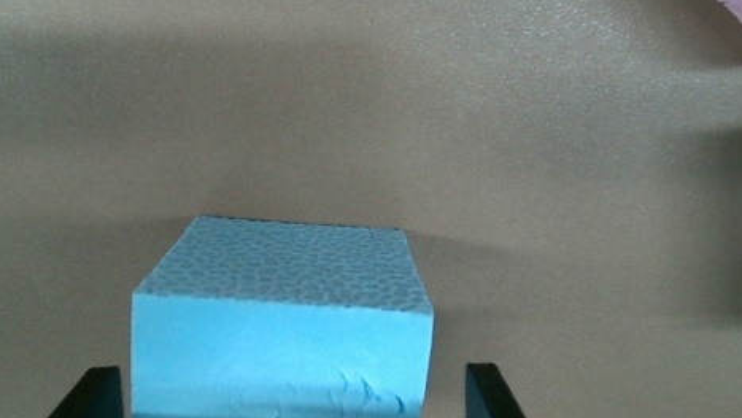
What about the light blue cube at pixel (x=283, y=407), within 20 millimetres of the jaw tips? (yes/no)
no
